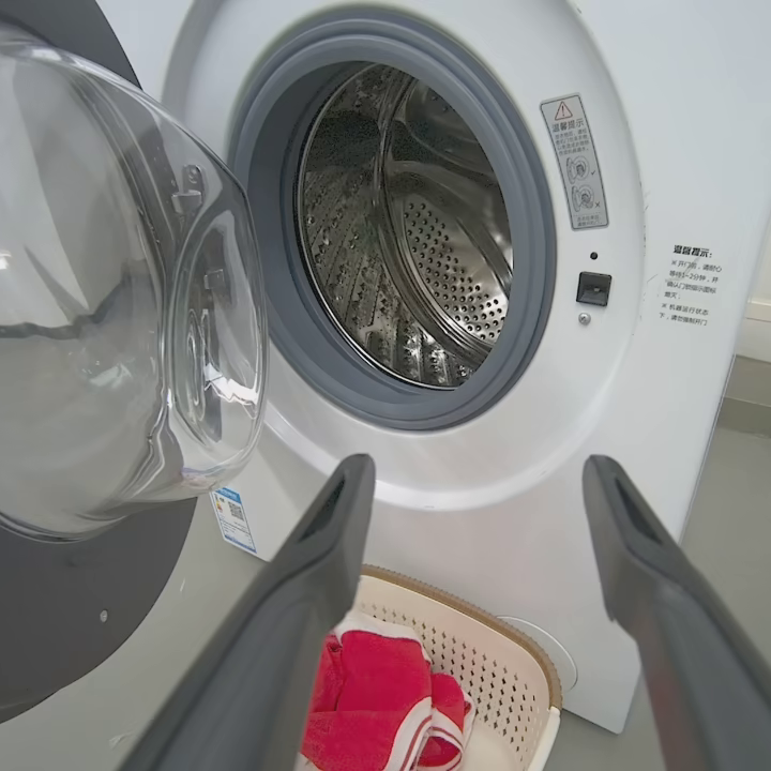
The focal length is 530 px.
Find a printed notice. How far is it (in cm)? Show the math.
Position in the image: (689, 298)
Opposite edges: (683, 325), (698, 247)
Size in pixels = sqrt((698 - 683)**2 + (325 - 247)**2) = 79 px
Physical size ~ 4.8 cm
Depth = focal length * physical size / size in pixels = 530 * 4.8 / 79 = 32.2 cm
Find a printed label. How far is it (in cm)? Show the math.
Position in the image: (564, 116)
Opposite edges: (560, 98), (593, 227)
Size in pixels = sqrt((593 - 560)**2 + (227 - 98)**2) = 133 px
Physical size ~ 8.2 cm
Depth = focal length * physical size / size in pixels = 530 * 8.2 / 133 = 32.7 cm
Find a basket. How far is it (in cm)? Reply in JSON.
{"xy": [479, 649], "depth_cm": 50.5}
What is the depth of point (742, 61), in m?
0.260
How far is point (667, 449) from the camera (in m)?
0.362
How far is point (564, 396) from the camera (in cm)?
40.6
